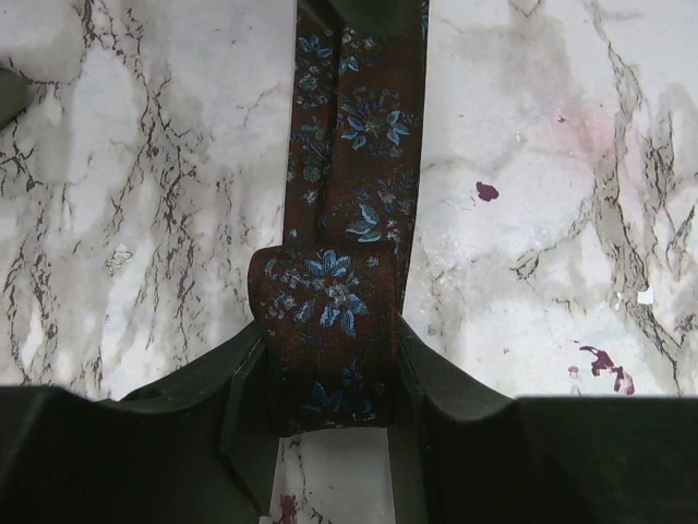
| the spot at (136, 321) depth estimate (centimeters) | 14.8 |
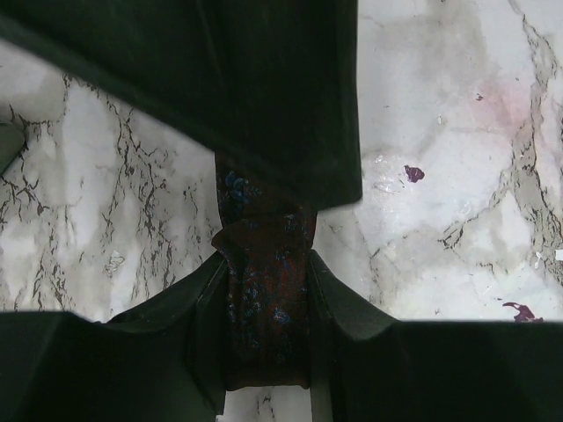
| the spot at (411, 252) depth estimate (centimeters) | 15.4 |
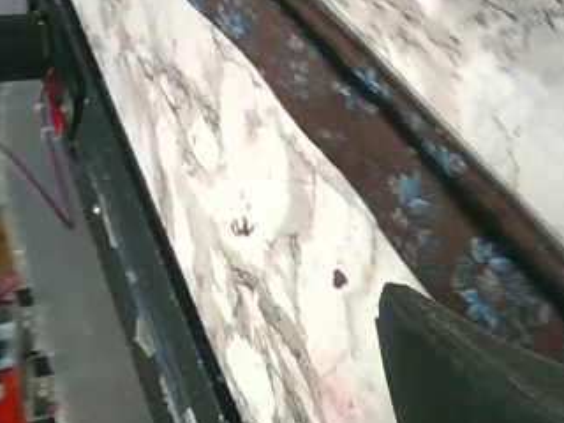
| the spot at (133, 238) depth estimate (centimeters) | 51.6 |
